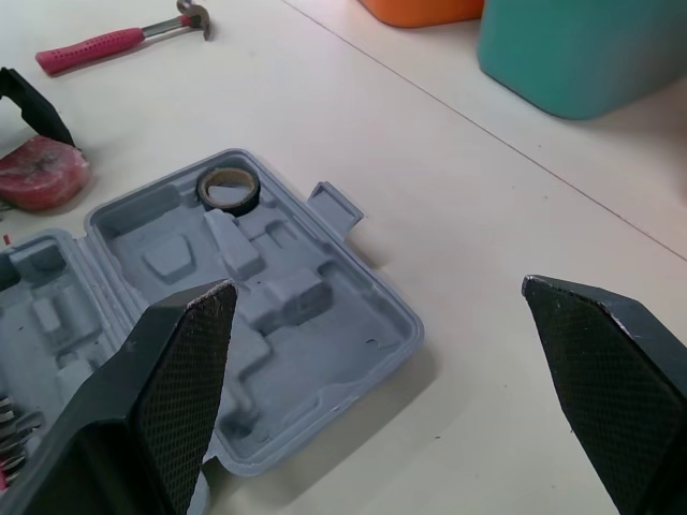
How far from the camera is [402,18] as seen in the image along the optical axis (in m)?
0.460

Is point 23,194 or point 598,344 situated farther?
point 23,194

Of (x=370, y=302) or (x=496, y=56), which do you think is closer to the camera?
(x=370, y=302)

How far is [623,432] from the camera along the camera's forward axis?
0.068 metres

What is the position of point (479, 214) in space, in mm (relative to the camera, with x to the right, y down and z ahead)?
(94, -31, 294)

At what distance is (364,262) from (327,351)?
64 millimetres

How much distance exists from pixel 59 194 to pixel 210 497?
239mm

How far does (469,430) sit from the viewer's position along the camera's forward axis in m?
0.203

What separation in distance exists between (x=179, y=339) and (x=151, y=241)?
0.228 metres

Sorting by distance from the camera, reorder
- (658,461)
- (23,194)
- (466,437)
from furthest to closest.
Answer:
(23,194)
(466,437)
(658,461)

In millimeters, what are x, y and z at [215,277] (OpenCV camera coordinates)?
(-79, 11, 256)

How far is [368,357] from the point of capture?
0.738 feet

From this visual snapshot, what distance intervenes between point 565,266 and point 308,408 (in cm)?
18.4

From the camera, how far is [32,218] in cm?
29.3

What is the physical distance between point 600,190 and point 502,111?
11.4 cm

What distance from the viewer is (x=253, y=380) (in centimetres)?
21.8

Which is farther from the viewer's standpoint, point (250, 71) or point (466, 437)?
point (250, 71)

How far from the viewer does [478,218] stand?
0.291m

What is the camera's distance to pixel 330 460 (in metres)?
0.194

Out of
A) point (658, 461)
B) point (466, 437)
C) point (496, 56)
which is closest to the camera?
point (658, 461)

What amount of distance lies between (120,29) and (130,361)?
510 mm

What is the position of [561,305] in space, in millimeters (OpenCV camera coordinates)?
(44, 9, 85)

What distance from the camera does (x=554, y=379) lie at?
0.293ft
